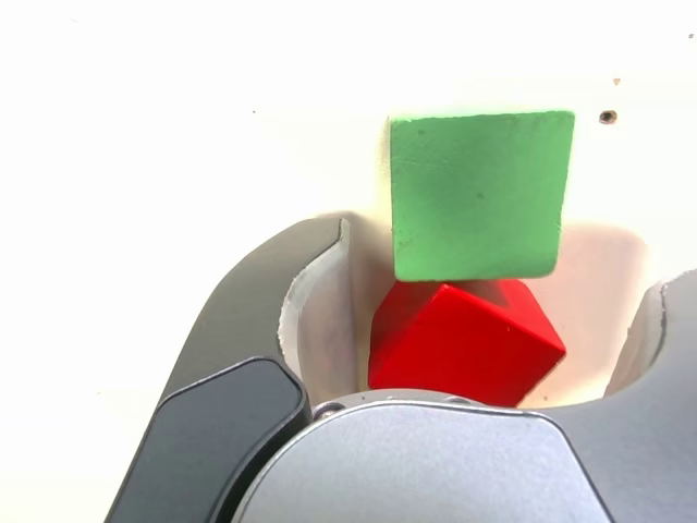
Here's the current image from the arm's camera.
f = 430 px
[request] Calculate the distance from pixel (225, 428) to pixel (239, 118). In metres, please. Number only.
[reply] 0.103
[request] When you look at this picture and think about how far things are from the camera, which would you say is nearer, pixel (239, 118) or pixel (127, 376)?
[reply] pixel (239, 118)
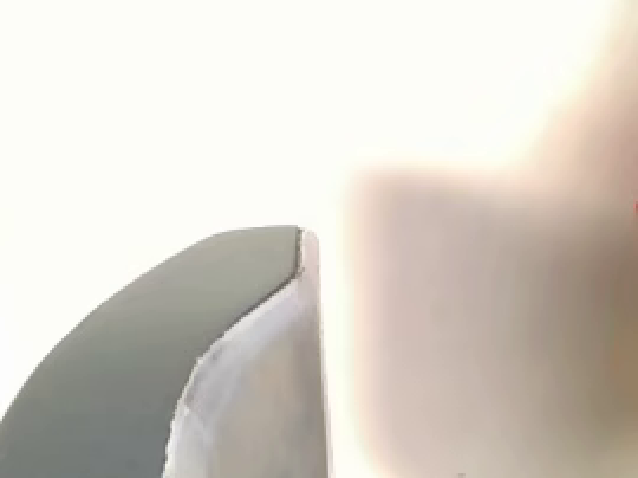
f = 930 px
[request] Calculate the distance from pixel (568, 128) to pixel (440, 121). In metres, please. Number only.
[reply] 0.026
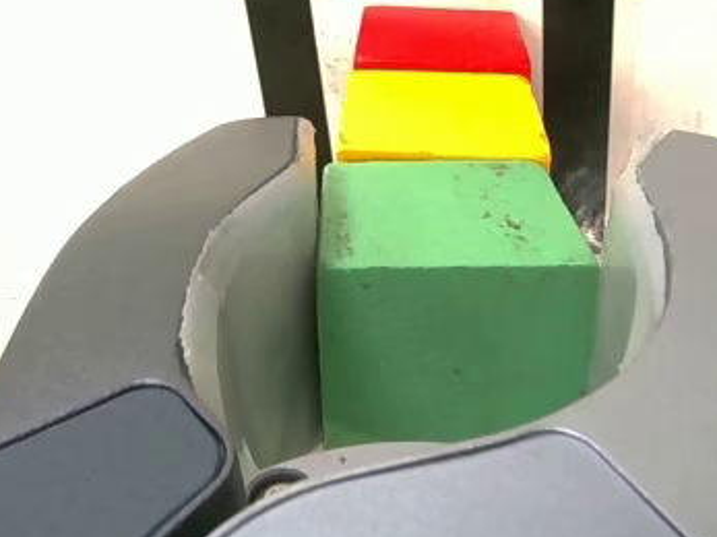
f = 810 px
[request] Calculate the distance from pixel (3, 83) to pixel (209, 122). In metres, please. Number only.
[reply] 0.065
